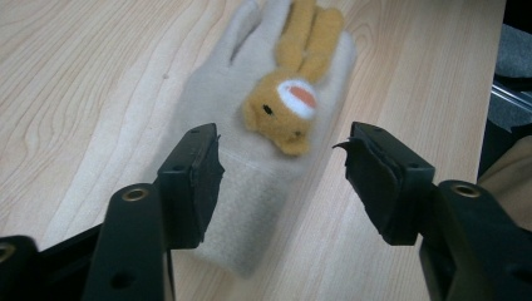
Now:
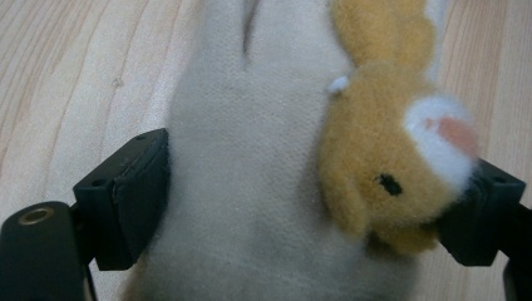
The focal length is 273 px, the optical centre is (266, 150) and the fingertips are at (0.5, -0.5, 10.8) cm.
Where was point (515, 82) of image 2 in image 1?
[395, 102]
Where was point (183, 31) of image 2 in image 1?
[204, 53]
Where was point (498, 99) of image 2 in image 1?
[384, 110]
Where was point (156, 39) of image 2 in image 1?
[189, 55]
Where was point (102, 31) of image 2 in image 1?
[159, 48]
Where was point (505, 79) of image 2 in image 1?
[389, 100]
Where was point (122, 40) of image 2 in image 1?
[170, 54]
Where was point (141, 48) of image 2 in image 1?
[180, 59]
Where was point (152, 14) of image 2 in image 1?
[188, 42]
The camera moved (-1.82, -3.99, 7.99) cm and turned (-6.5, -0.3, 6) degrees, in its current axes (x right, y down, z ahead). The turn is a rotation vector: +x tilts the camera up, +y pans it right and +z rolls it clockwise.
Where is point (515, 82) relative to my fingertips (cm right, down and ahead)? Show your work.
Same point in image 1: (395, 102)
Lens distortion: small
Corrected for the turn = (395, 102) rotated by (6.5, 0.3, -6) degrees = (393, 55)
Parallax in x = 393 - 515 = -122 px
Pixels from centre = 393 - 266 = 127 px
Depth = (focal length * move right - pixels from centre * move ahead) / parallax = (273 * (-1.82) - 127 * 7.99) / (-122) = (-496.86 - 1014.73) / (-122) = -1511.59 / (-122) = 12.4 cm
Right of the camera = (x - centre x) * depth / focal length = (515 - 266) * 12.4 / 273 = 11.3 cm
Down from the camera = (y - centre y) * depth / focal length = (82 - 150) * 12.4 / 273 = -3.1 cm
Offset = (right, down, depth) - fingertips = (11.3, -3.1, 12.4) - (0.5, -0.5, 10.8) = (10.8, -2.6, 1.6) cm
If I closed now, would that point be between the fingertips? no
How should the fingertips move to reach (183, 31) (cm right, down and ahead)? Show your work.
Same point in image 1: (204, 53)
Lens distortion: small
Corrected for the turn = (204, 53) rotated by (6.5, 0.3, -6) degrees = (191, 24)
Parallax in x = 191 - 183 = 8 px, too small to triangulate
Depth ~ 11.7 cm
Right of the camera = (x - centre x) * depth / focal length = (183 - 266) * 11.7 / 273 = -3.6 cm
Down from the camera = (y - centre y) * depth / focal length = (31 - 150) * 11.7 / 273 = -5.1 cm
Offset = (right, down, depth) - fingertips = (-3.6, -5.1, 11.7) - (0.5, -0.5, 10.8) = (-4.1, -4.6, 0.9) cm
If I closed now, would that point be between the fingertips? no
